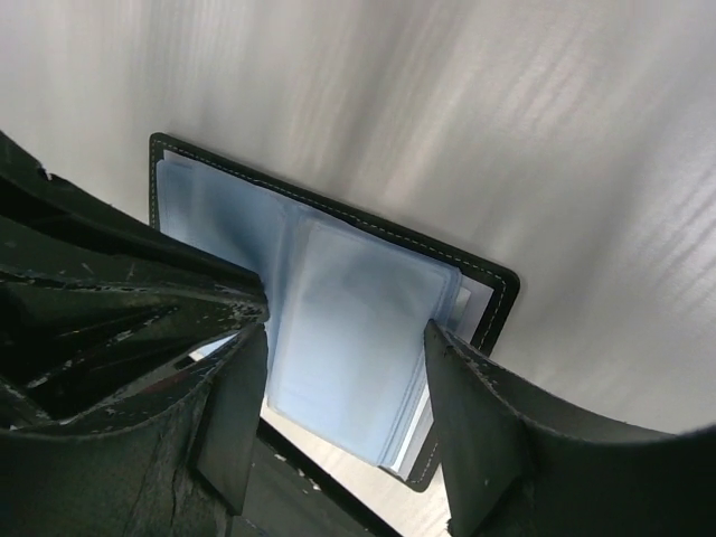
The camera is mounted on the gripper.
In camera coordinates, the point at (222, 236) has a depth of 18.1 centimetres.
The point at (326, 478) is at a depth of 21.8 centimetres.
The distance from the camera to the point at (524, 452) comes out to 6.5 centimetres.
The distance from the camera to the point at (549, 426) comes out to 6.8 centimetres.
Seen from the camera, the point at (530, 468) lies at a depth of 6.3 centimetres.
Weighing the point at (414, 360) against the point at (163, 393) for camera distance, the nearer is the point at (163, 393).
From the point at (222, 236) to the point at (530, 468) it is 15.0 centimetres.
